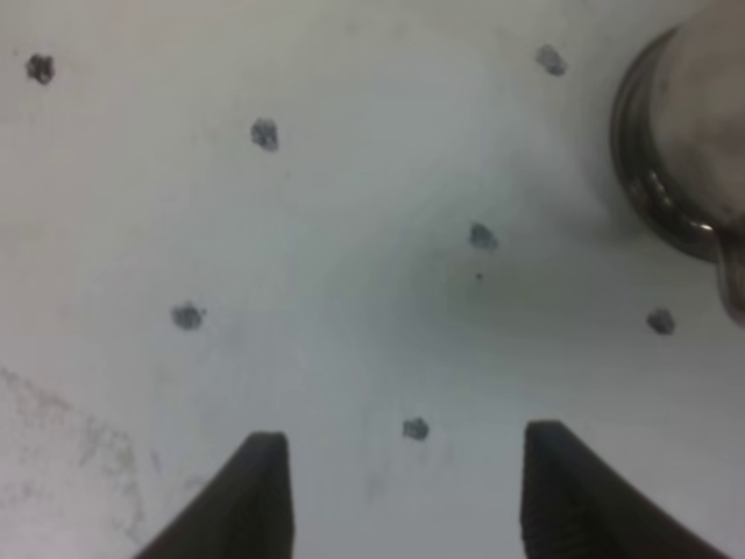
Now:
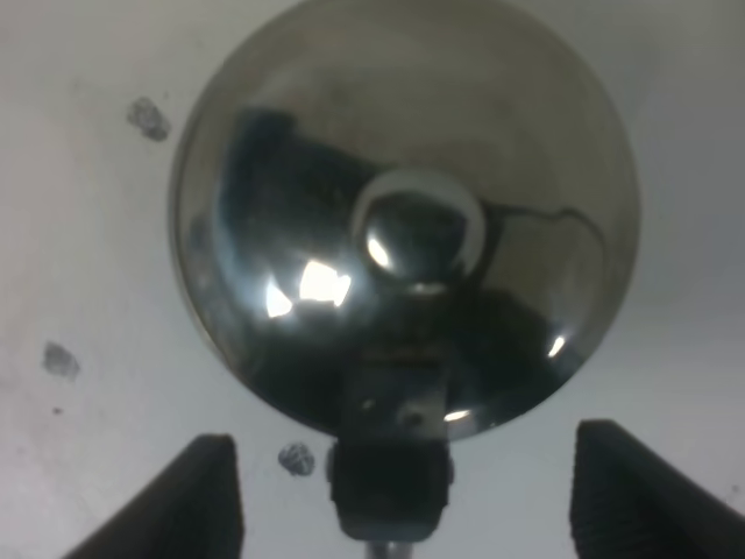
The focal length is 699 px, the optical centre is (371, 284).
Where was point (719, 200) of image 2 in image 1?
out of view
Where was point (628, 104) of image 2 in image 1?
out of view
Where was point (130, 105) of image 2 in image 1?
[537, 51]
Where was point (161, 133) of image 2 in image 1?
[560, 69]
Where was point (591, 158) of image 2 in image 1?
out of view
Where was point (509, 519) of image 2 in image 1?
out of view
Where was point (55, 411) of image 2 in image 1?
[479, 274]
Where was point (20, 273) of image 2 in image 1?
[455, 169]
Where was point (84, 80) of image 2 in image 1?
[506, 33]
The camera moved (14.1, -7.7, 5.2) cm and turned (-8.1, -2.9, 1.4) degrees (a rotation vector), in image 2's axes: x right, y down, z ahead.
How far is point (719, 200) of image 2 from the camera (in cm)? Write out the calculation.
In image 1: out of view, so can't triangulate
Depth by eye ~ 20.1 cm
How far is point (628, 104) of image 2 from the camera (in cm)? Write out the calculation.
In image 1: out of view, so can't triangulate
Depth by eye ~ 20.0 cm
